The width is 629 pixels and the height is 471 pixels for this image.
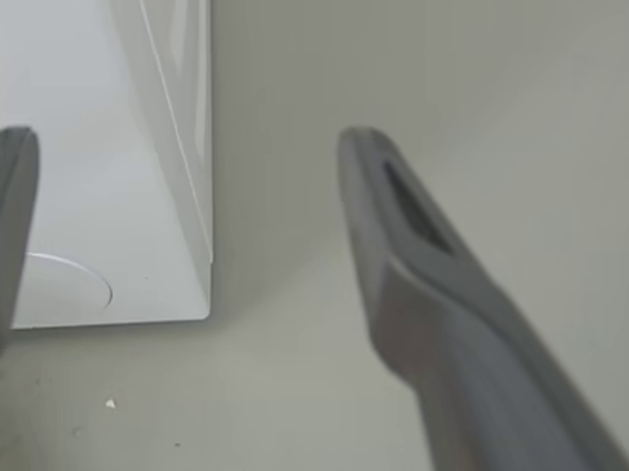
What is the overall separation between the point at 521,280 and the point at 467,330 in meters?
0.506

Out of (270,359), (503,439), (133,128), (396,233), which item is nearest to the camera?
(503,439)

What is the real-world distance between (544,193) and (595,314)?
0.326 ft

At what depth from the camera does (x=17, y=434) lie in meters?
0.522

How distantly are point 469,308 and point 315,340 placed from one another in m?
0.471

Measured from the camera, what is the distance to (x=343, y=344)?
0.553m

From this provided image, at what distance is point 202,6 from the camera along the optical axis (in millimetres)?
652

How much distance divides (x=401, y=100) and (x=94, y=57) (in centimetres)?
39.9

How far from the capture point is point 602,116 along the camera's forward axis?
2.126 feet

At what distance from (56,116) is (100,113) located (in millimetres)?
21

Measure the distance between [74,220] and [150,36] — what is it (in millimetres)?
115

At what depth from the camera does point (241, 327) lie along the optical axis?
0.562 meters

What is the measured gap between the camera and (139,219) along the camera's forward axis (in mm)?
418

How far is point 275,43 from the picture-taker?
0.709 meters

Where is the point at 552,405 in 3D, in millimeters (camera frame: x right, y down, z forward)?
(21, 15, 79)

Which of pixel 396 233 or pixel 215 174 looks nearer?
pixel 396 233

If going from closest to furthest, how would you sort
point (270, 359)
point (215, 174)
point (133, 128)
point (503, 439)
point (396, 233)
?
point (503, 439) < point (396, 233) < point (133, 128) < point (270, 359) < point (215, 174)

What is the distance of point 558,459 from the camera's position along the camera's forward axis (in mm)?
74

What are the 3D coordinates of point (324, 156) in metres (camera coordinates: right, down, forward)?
(0.007, -0.067, 0.638)

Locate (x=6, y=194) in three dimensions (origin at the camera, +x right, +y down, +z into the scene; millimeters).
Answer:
(-38, -5, 90)

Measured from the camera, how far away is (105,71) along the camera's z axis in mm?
313

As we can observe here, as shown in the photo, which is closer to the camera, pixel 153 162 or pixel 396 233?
pixel 396 233

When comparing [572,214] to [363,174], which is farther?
[572,214]
